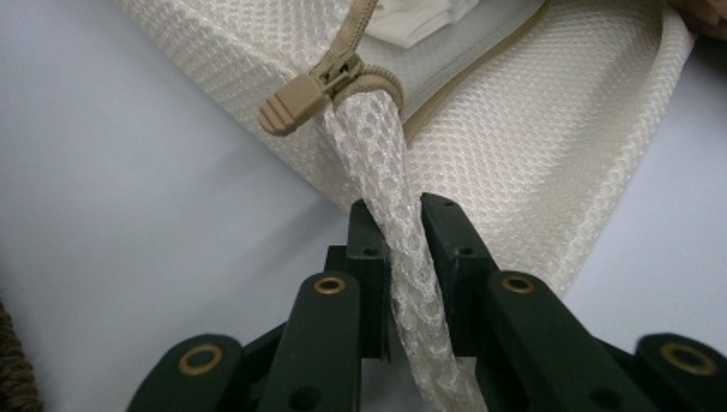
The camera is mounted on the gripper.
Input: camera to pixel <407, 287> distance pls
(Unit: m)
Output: 0.081 m
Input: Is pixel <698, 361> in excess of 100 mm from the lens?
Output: Nope
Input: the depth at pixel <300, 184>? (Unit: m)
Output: 0.112 m
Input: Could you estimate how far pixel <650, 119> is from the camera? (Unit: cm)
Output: 14.9 cm
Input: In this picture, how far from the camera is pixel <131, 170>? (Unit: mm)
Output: 122 mm
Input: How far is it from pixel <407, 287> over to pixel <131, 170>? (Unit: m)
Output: 0.100 m
